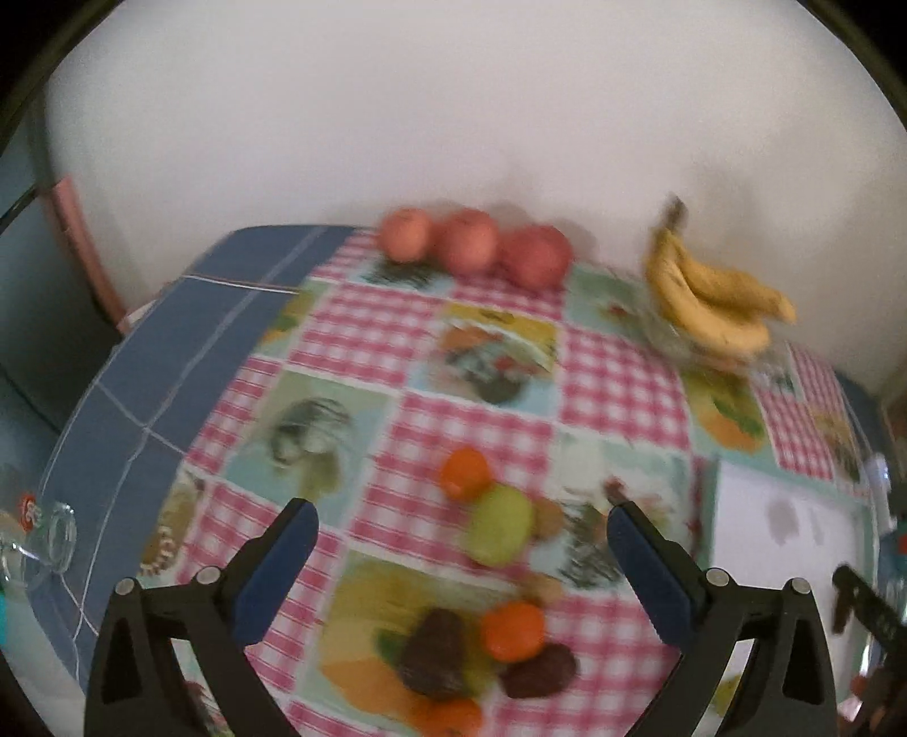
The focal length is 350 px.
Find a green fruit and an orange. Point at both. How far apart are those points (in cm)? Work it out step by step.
Green fruit: at (499, 530), depth: about 19.1 cm
Orange: at (464, 477), depth: about 21.7 cm
Gap in the image plane: about 3.4 cm
Depth gap = 21.7 - 19.1 = 2.6 cm
Total distance = sqrt(gap in the image plane^2 + depth gap^2) = sqrt(3.4^2 + 2.6^2) = 4.3 cm
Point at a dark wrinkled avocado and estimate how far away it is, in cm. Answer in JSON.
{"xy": [429, 669], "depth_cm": 14.6}
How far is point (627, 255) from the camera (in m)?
0.395
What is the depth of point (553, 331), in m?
0.331
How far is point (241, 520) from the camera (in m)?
0.215
